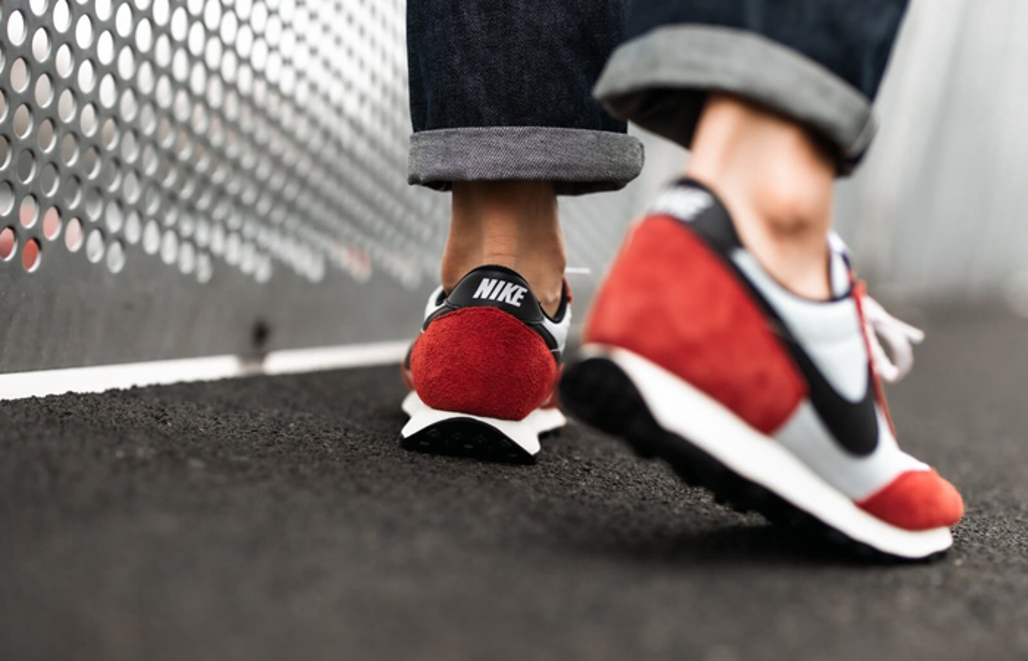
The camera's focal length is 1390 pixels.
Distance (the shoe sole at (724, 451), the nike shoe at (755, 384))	0.043 meters
